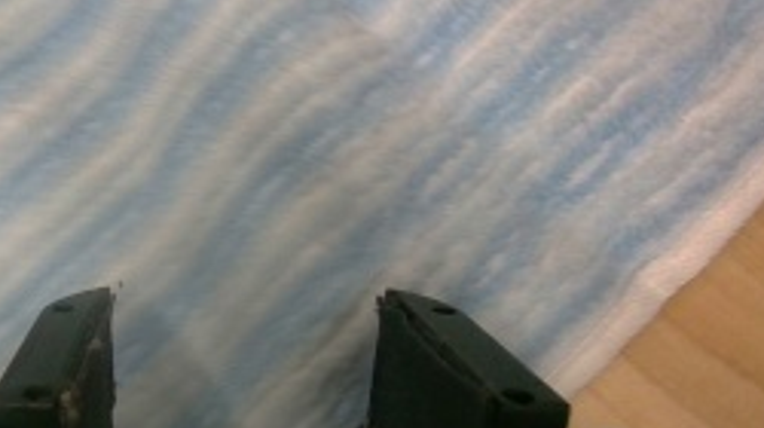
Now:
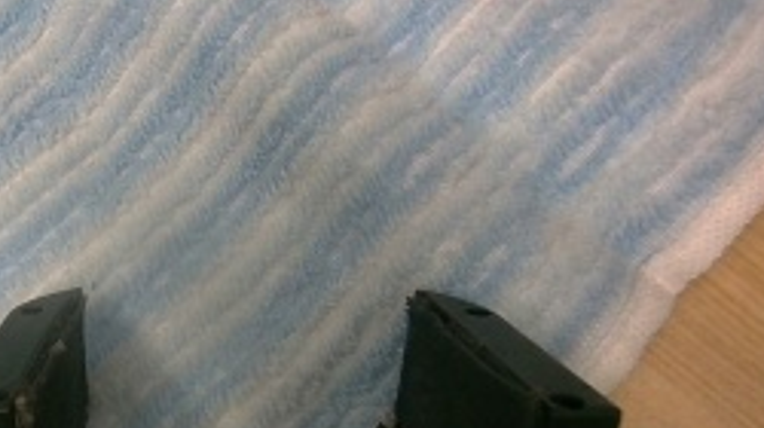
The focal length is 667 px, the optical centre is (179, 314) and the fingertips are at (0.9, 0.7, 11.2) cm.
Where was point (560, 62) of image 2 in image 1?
[574, 80]
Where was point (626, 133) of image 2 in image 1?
[630, 148]
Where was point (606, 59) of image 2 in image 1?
[615, 79]
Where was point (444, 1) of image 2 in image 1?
[469, 17]
